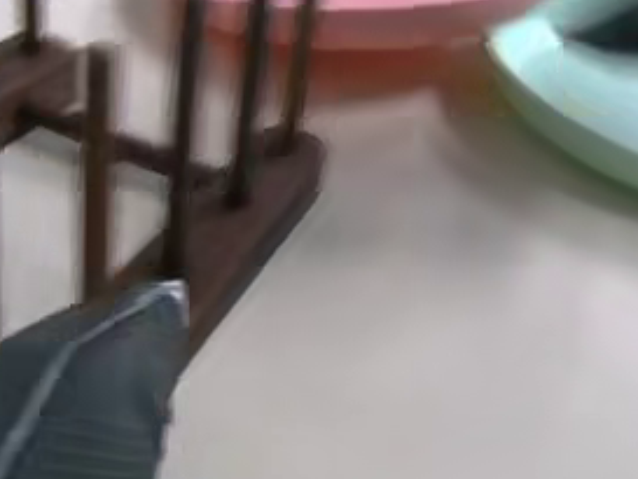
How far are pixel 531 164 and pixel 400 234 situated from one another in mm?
81

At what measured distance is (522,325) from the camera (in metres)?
0.285

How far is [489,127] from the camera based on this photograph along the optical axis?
15.07 inches

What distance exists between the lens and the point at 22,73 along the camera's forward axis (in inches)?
12.95

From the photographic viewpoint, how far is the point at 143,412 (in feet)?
0.297

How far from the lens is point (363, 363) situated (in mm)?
263

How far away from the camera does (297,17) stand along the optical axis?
285 millimetres

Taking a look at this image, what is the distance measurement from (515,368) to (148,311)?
0.632 ft

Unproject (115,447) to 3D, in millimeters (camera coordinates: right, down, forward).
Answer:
(-18, 18, 83)

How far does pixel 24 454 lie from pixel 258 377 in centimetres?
18.6

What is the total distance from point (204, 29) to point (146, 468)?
15.0 cm

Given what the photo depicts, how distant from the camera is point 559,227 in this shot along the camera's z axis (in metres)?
0.332

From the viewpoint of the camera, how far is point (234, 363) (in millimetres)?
255

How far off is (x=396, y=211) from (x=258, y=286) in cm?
6.6

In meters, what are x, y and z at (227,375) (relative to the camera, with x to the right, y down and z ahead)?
(-0.024, 0.036, 0.251)

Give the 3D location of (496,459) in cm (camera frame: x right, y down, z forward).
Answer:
(4.7, 5.8, 23.9)

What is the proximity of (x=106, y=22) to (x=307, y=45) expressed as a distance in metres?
0.141

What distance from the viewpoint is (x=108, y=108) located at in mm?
195
